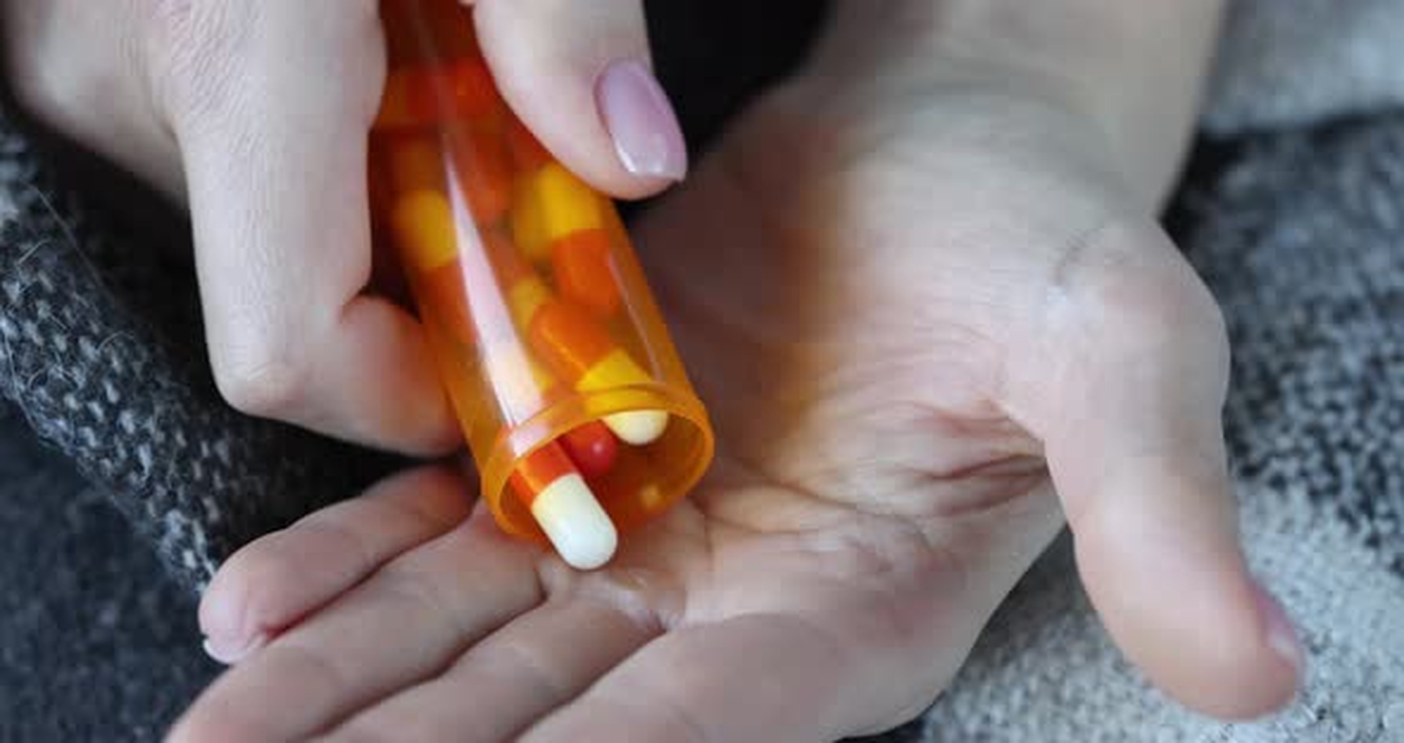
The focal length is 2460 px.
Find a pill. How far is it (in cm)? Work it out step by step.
Pixel: (593, 365)
Opposite edges: (541, 306), (657, 436)
Apparent size = sqrt((657 - 541)^2 + (436 - 306)^2) = 174 px
Physical size: about 2.0 cm
Distance = focal length * physical size / apparent size = 2460 * 2.0 / 174 = 28.3 cm
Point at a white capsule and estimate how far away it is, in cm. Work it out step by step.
Pixel: (574, 522)
Opposite edges: (550, 484), (603, 563)
Apparent size = sqrt((603 - 550)^2 + (563 - 484)^2) = 95 px
Physical size: about 1.1 cm
Distance = focal length * physical size / apparent size = 2460 * 1.1 / 95 = 28.5 cm
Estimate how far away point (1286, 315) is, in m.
0.328
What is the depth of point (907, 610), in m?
0.267
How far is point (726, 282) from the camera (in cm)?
32.4
